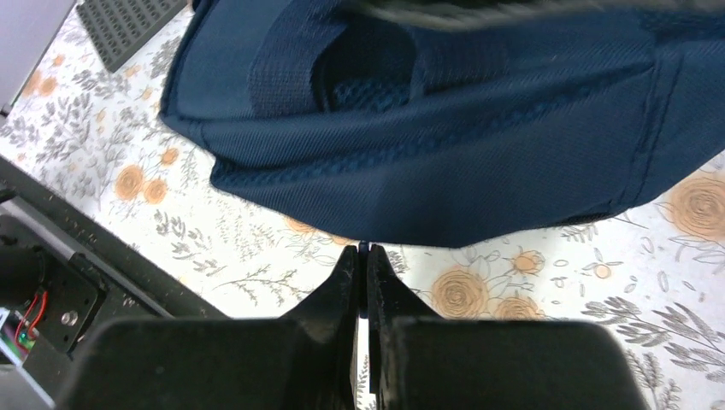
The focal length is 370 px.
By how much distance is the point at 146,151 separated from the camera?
399mm

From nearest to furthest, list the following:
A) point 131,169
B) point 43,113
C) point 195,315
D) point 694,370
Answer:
point 694,370
point 195,315
point 131,169
point 43,113

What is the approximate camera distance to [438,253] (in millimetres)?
285

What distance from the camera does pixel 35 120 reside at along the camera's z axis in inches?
18.50

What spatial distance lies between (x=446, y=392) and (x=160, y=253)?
1.296 feet

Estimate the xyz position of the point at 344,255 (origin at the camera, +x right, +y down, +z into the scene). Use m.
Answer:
(-0.007, 0.016, 0.128)

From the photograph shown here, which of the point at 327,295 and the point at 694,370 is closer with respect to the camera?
the point at 327,295

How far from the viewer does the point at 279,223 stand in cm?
33.1

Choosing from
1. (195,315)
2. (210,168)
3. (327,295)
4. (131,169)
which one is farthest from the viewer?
(131,169)

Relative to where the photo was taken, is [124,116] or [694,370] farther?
[124,116]

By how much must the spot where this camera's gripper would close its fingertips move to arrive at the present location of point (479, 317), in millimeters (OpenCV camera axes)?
(82, 60, 117)

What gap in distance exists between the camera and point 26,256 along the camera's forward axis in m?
0.378

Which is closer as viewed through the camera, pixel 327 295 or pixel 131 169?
pixel 327 295

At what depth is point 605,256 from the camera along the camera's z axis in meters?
0.251

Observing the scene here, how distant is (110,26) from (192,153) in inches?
9.17

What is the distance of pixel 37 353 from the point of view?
37.7 cm

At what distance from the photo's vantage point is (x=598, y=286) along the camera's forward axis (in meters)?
0.249

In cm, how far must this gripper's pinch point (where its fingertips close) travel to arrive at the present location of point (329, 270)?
16.4

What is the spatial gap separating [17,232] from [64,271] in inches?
3.81

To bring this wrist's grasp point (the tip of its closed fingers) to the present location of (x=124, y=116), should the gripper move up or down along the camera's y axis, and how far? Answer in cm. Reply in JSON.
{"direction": "up", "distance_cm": 12.5}

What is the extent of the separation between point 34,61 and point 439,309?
2.044 ft

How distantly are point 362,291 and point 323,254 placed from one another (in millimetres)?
213

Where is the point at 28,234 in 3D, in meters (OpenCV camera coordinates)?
(-0.384, 0.029, 0.416)

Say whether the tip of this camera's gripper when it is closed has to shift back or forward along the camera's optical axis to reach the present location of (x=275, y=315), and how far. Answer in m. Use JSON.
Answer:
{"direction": "forward", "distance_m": 0.163}

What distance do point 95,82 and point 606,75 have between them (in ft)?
1.793

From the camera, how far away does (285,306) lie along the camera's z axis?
12.27 inches

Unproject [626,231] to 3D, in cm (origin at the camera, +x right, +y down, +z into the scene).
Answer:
(17.8, 1.6, 25.1)
